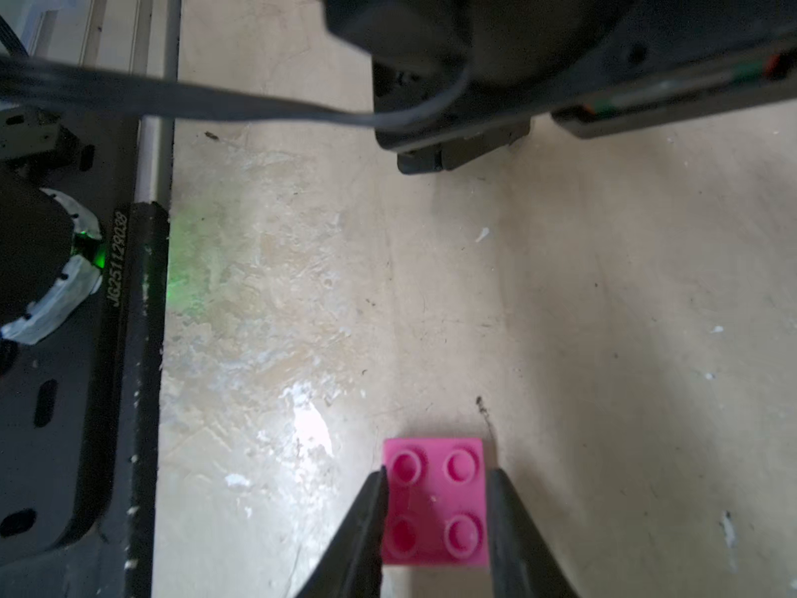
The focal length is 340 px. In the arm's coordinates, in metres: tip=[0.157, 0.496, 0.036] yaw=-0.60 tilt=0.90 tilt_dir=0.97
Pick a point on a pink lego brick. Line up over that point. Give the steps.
Pink lego brick: pixel (436, 502)
Spot straight below the gripper: (435, 489)
Offset right in the image ≈ 0.000 m
Offset up in the image ≈ -0.004 m
Image right, in the arm's axes = (cos(yaw), sin(yaw)) = (cos(-0.60), sin(-0.60)) = (0.825, -0.565)
Image up, in the arm's axes = (-sin(yaw), cos(yaw)) = (0.565, 0.825)
Move = offset right × image right + offset up × image up = 0.000 × (0.825, -0.565) + (-0.004) × (0.565, 0.825) = (-0.002, -0.003) m
New position = tip + move = (0.157, 0.496) + (-0.002, -0.003) = (0.155, 0.493) m
Distance to move = √((-0.002)² + (-0.003)²) = 0.004 m
Lined up to begin with (within 0.02 m)? 0.004 < 0.02, so yes
